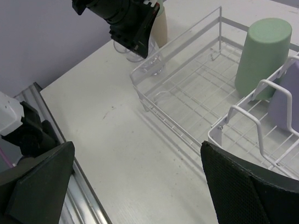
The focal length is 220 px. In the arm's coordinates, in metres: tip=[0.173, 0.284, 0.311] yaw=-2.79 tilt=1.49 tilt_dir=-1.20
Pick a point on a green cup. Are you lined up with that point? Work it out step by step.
Green cup: pixel (262, 54)
Spot straight below the gripper: (187, 217)
Gap right in the picture ≈ 0.165 m
Gap up in the picture ≈ 0.205 m
Picture right, in the arm's axes = (cos(yaw), sin(yaw)) = (cos(-2.79), sin(-2.79)) = (-0.939, -0.344)
Picture up, in the arm's axes = (-sin(yaw), cos(yaw)) = (0.344, -0.939)
Move = gap right · picture right + gap up · picture up = 0.165 · (-0.939, -0.344) + 0.205 · (0.344, -0.939) = (-0.084, -0.249) m
Target = tip + move = (0.173, 0.284) + (-0.084, -0.249) = (0.089, 0.035) m
Distance to move = √((-0.084)² + (-0.249)²) = 0.263 m
Lined up (within 0.02 m)? 0.263 ≥ 0.02, so no
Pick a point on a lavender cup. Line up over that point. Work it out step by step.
Lavender cup: pixel (295, 97)
Spot straight below the gripper: (187, 217)
Gap right in the picture ≈ 0.191 m
Gap up in the picture ≈ 0.132 m
Picture right, in the arm's axes = (cos(yaw), sin(yaw)) = (cos(-2.79), sin(-2.79)) = (-0.939, -0.344)
Picture up, in the arm's axes = (-sin(yaw), cos(yaw)) = (0.344, -0.939)
Move = gap right · picture right + gap up · picture up = 0.191 · (-0.939, -0.344) + 0.132 · (0.344, -0.939) = (-0.134, -0.190) m
Target = tip + move = (0.173, 0.284) + (-0.134, -0.190) = (0.039, 0.094) m
Distance to move = √((-0.134)² + (-0.190)²) = 0.232 m
Already lined up (within 0.02 m)? 0.232 ≥ 0.02, so no
